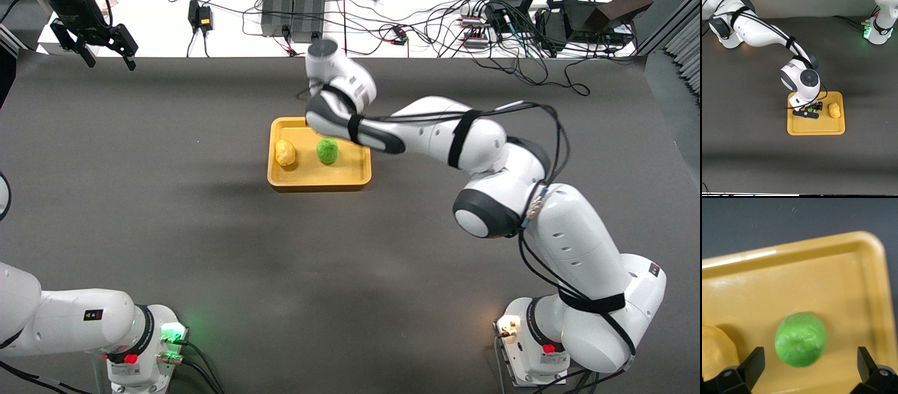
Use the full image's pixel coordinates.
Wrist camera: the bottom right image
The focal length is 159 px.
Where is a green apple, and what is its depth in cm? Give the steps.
Pixel: (801, 338)
Edge pixels: (774, 339), (826, 339)
Apparent span = 826 - 774 = 52 px
True span ~ 7.0 cm
Distance from the camera = focal length * true span / apparent span = 159 * 7.0 / 52 = 21.4 cm
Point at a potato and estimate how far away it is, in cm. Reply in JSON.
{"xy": [709, 351], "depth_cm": 21.4}
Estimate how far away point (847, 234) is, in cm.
22.9
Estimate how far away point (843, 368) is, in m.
0.28
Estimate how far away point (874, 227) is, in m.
0.25
